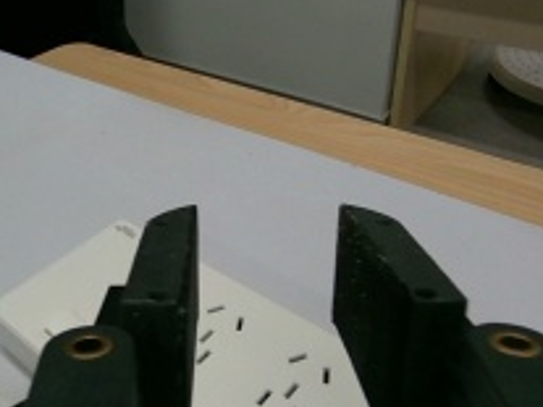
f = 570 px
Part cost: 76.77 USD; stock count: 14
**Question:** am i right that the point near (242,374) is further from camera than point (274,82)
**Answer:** no

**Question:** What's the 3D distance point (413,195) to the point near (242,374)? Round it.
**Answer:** Close to 19cm.

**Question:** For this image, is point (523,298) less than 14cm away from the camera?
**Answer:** no

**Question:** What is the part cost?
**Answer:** The part cost is 76.77 USD.

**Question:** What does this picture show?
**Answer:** It shows a robot gripper's two dark fingers above a white slotted object on a pale table.

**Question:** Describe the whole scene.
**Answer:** Two dark gripper fingers reach over a pale tabletop with a light wood edge. Beneath them is a flat white object with small dark slots in its surface. Behind the table there is a grey panel and part of a wooden shelf or cabinet.

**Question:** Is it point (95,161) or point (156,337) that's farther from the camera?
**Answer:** I'd go with point (95,161).

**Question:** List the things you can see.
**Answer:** Gripper fingers, white slotted object, table, grey panel, wooden shelf or cabinet

